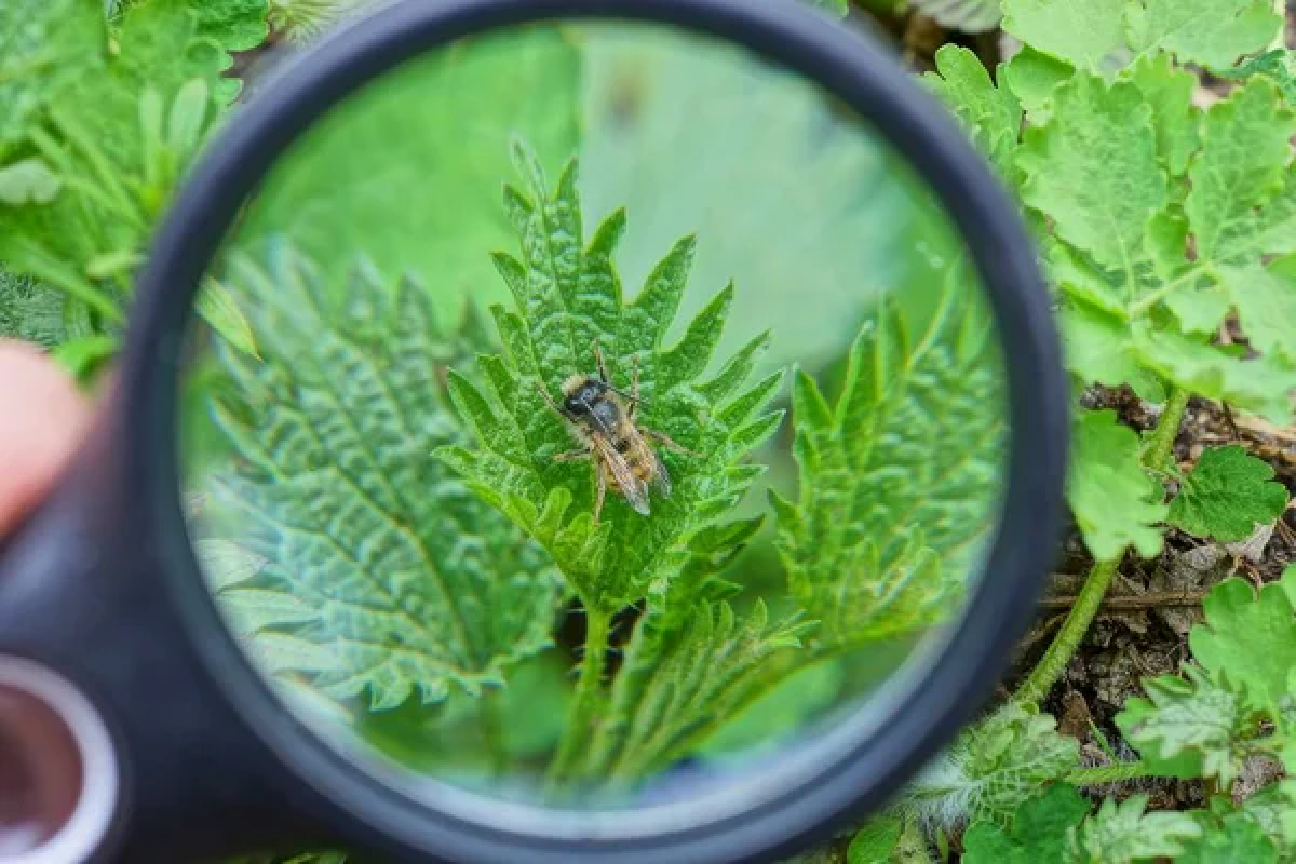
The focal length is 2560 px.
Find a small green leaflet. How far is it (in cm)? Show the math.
Pixel: (668, 387)
Opposite edges: (530, 150), (664, 590)
Size in pixels = √((664 − 530)² + (590 − 150)²) = 460 px
Real size ≈ 3.7 cm
Depth = focal length × real size / size in pixels = 2560 × 3.7 / 460 = 20.6 cm
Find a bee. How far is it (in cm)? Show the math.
Pixel: (612, 437)
Opposite edges: (577, 376), (651, 510)
Size in pixels = √((651 − 577)² + (510 − 376)²) = 153 px
Real size ≈ 1.2 cm
Depth = focal length × real size / size in pixels = 2560 × 1.2 / 153 = 20.1 cm
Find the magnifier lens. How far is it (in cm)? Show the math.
Pixel: (590, 424)
Opposite edges: (189, 463), (999, 379)
Size in pixels = √((999 − 189)² + (463 − 379)²) = 814 px
Real size ≈ 6.3 cm
Depth = focal length × real size / size in pixels = 2560 × 6.3 / 814 = 19.8 cm
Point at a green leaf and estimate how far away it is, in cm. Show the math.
Pixel: (359, 497)
Opposite edges: (273, 251), (433, 700)
Size in pixels = √((433 − 273)² + (700 − 251)²) = 477 px
Real size ≈ 3.7 cm
Depth = focal length × real size / size in pixels = 2560 × 3.7 / 477 = 19.9 cm
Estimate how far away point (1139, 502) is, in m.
0.191
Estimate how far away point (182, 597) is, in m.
0.173
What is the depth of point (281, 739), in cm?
17.4
